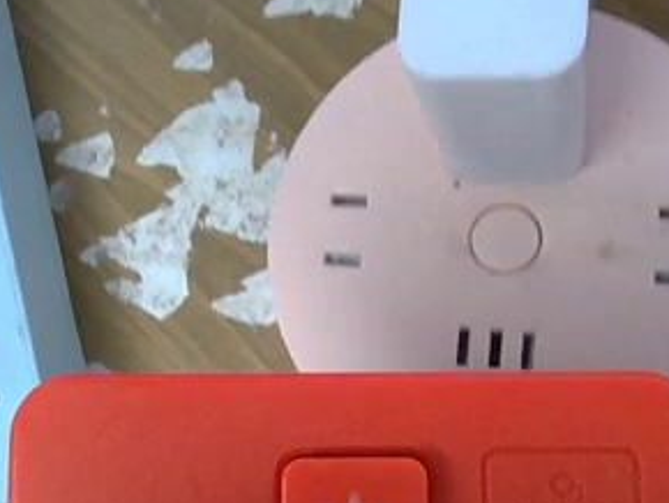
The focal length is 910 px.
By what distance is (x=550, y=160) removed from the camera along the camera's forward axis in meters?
0.169

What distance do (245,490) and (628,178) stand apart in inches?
4.99

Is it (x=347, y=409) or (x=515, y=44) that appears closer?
(x=347, y=409)

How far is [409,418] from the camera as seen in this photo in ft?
0.245

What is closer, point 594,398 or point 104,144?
point 594,398

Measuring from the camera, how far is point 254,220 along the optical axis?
22.8 centimetres

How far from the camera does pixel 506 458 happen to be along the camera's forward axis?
0.241 feet

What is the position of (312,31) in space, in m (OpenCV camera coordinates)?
(-0.005, -0.055, 0.235)

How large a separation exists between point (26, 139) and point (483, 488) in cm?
19.6

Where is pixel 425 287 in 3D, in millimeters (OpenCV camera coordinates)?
(18, 7, 183)

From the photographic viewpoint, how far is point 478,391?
7.5 centimetres

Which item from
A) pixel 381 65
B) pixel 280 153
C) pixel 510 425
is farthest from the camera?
pixel 280 153

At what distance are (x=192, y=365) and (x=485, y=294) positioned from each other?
0.081 metres

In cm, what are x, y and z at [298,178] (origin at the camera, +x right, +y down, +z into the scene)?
(-0.8, -1.5, 19.6)

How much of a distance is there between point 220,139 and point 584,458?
0.175 meters

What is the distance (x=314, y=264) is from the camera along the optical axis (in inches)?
7.50

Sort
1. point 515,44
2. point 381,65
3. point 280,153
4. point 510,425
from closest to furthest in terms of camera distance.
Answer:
1. point 510,425
2. point 515,44
3. point 381,65
4. point 280,153

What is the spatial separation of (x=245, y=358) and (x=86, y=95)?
86 mm

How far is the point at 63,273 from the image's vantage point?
0.233 metres

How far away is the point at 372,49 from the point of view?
23.0cm

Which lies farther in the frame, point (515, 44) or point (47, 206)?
point (47, 206)

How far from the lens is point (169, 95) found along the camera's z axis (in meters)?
0.242
